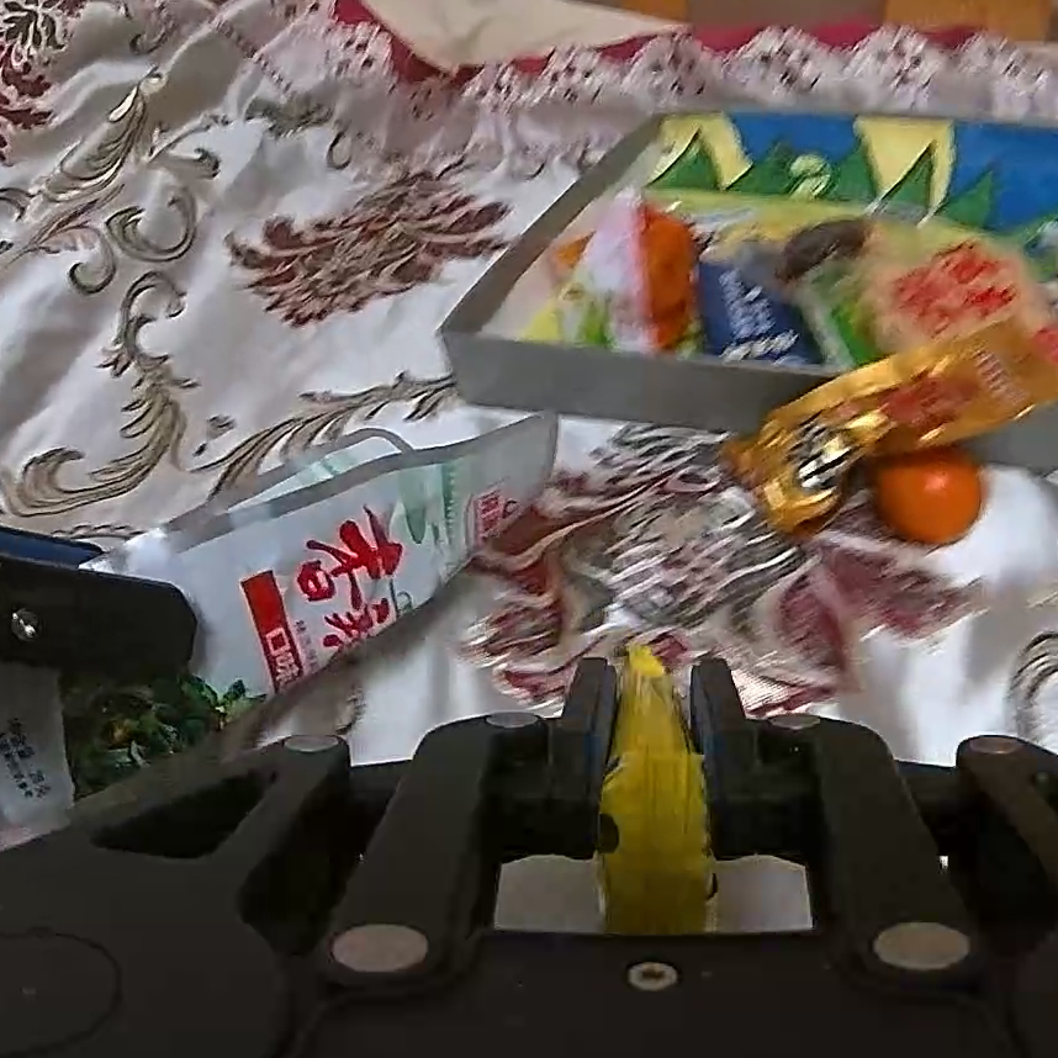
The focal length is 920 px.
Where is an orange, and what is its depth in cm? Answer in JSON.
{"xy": [934, 493], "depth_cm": 25.5}
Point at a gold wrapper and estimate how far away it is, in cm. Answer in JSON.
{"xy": [890, 413], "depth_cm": 26.4}
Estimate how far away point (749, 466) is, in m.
0.281
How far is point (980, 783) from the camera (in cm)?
8.1
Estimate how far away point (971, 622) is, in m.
0.242
